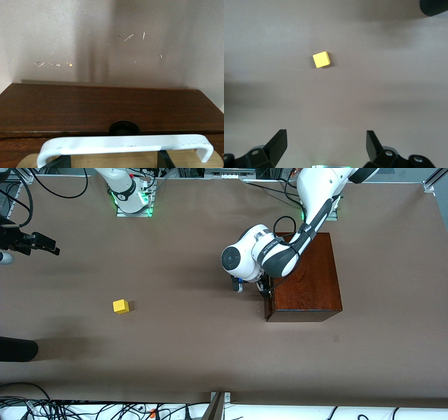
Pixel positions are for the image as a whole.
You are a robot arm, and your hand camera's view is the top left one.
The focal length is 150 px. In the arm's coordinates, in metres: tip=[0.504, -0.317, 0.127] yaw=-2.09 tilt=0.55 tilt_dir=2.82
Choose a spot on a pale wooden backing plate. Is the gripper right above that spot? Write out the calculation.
Pale wooden backing plate: at (117, 165)
Going straight down, the gripper lands at: (108, 86)
Offset right in the picture ≈ 0.003 m
Offset up in the picture ≈ 0.009 m, ignoring height (the point only appears below the landing spot because of the viewpoint)
Picture right, in the arm's axes = (cos(yaw), sin(yaw)) = (cos(-2.09), sin(-2.09)) = (-0.496, -0.868)
Picture up, in the arm's axes = (-sin(yaw), cos(yaw)) = (0.868, -0.496)
Move = offset right * picture right + offset up * picture up = 0.003 * (-0.496, -0.868) + 0.009 * (0.868, -0.496) = (0.006, -0.007) m
Goal = tip + move = (0.504, -0.317) + (0.006, -0.007) = (0.510, -0.324) m
Length of the move = sqrt(0.006^2 + (-0.007)^2) = 0.009 m
Lined up (within 0.02 m)? 0.009 < 0.02, so yes
